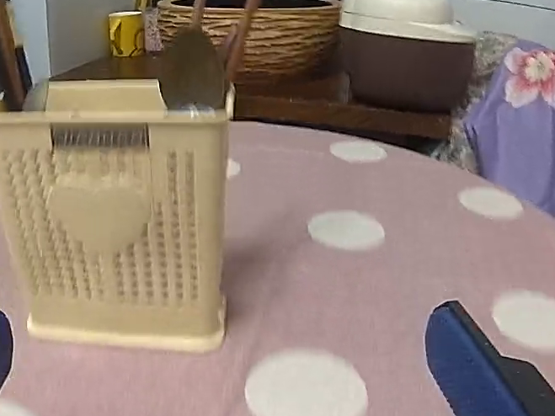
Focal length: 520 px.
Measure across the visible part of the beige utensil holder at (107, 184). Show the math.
Real size ≈ 17.0 cm
Edge pixels: (94, 343), (104, 81)
Size in pixels = √((104 - 94)² + (343 - 81)²) = 262 px
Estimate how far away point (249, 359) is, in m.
0.31
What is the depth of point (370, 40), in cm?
77.0
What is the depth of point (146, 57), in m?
1.21
